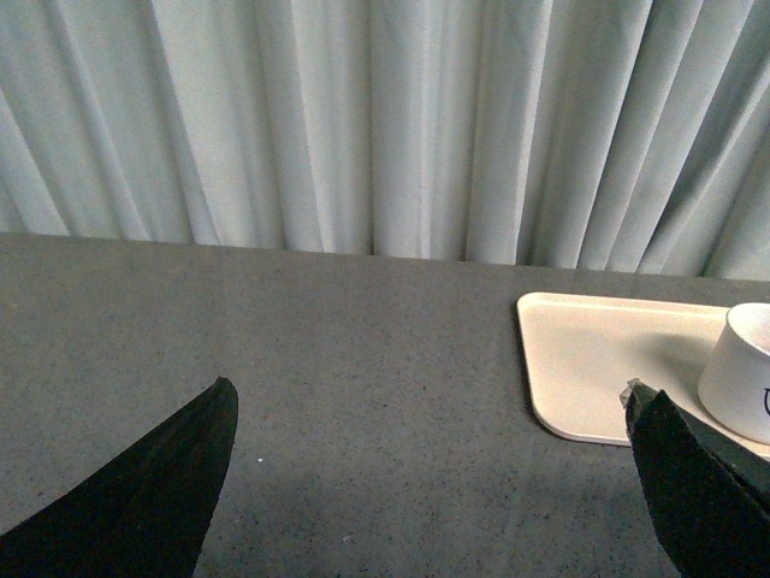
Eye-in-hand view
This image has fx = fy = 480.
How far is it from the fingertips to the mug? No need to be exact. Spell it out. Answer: Forty centimetres
